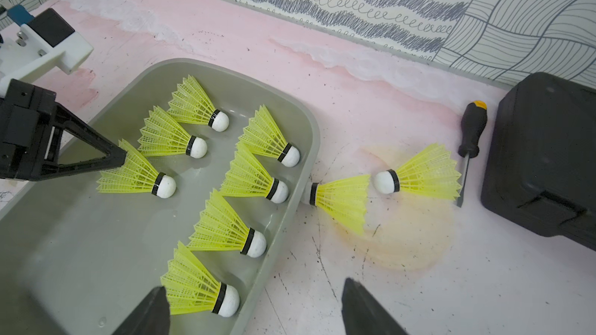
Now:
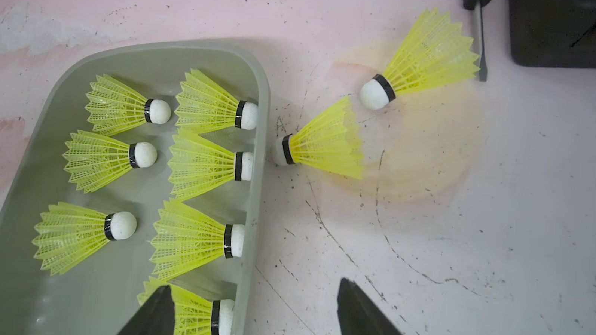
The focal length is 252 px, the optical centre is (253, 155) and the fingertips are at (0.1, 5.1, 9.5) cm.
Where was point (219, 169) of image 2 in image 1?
[260, 183]
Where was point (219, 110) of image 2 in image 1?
[272, 142]
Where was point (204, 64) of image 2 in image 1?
[272, 105]
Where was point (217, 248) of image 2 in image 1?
[238, 242]
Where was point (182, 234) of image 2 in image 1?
[221, 218]
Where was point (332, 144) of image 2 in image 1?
[352, 201]
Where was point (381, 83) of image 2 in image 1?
[392, 176]
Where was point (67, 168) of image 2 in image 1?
[142, 130]
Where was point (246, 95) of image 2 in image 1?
[291, 141]
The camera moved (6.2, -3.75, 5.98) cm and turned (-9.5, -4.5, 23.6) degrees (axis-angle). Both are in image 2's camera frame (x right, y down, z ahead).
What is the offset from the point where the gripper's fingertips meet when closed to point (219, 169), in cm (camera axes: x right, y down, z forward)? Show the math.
Same point in image 1: (260, 183)
Lens distortion: small
With the camera's turn undone = (260, 183) rotated by (9.5, 4.5, -23.6) degrees = (281, 133)
Shift in x = 281 - 219 = 62 px
Pixels from centre = 281 - 253 = 28 px
Depth = (focal length * move right - pixels from centre * move ahead) / shift = (252 * 6.2 - 28 * 5.98) / 62 = (1562.4 - 167.44) / 62 = 1394.96 / 62 = 22.5 cm
Right of the camera = (x - centre x) * depth / focal length = (219 - 253) * 22.5 / 252 = -3.0 cm
Down from the camera = (y - centre y) * depth / focal length = (169 - 155) * 22.5 / 252 = 1.2 cm
From the fingertips = (right, down, depth) - fingertips = (-3.0, 1.2, 22.5) - (0.1, 5.1, 9.5) = (-3.1, -3.9, 13.0) cm
Would closing now pinch that exact spot? no
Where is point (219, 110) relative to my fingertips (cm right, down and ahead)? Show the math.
Same point in image 1: (272, 142)
Lens distortion: small
With the camera's turn undone = (272, 142) rotated by (9.5, 4.5, -23.6) degrees = (277, 89)
Shift in x = 277 - 219 = 58 px
Pixels from centre = 277 - 253 = 24 px
Depth = (focal length * move right - pixels from centre * move ahead) / shift = (252 * 6.2 - 24 * 5.98) / 58 = (1562.4 - 143.52) / 58 = 1418.88 / 58 = 24.5 cm
Right of the camera ~ -3.3 cm
Down from the camera ~ -4.1 cm
From the fingertips = (right, down, depth) - fingertips = (-3.3, -4.1, 24.5) - (0.1, 5.1, 9.5) = (-3.4, -9.2, 15.0) cm
Would closing now pinch that exact spot? no
